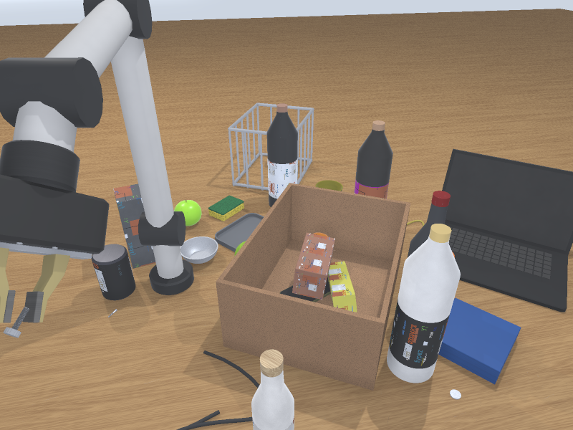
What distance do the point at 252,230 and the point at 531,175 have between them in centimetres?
74.5

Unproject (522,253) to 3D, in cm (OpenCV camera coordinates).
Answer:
(60.3, 9.8, 108.5)

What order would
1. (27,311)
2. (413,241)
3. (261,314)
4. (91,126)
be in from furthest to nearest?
(413,241), (261,314), (91,126), (27,311)

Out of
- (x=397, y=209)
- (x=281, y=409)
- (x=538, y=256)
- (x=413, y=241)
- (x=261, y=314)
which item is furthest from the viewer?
(x=538, y=256)

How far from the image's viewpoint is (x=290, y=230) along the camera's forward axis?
113.0 cm

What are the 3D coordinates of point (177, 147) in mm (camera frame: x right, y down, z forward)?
(-433, -267, 1693)

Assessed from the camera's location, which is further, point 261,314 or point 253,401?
point 261,314

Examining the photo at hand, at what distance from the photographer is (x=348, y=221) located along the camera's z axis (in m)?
1.067

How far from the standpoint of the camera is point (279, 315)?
2.454 ft

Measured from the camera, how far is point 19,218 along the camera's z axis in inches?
16.21

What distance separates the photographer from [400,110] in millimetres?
2072

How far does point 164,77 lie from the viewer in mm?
2623

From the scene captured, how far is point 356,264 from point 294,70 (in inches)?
78.55

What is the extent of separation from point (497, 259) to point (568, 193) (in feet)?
0.781

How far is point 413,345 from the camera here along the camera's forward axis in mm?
729

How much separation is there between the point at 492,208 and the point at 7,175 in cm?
110.1

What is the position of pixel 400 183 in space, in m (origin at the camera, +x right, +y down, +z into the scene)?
(0.384, -0.108, 1.437)

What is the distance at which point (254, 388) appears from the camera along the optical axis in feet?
2.522

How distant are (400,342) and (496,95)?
1.985 m

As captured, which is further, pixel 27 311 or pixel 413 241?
pixel 413 241

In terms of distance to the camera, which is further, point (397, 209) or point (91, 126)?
point (397, 209)

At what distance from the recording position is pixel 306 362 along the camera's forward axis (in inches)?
31.02

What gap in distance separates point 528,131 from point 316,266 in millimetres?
1448
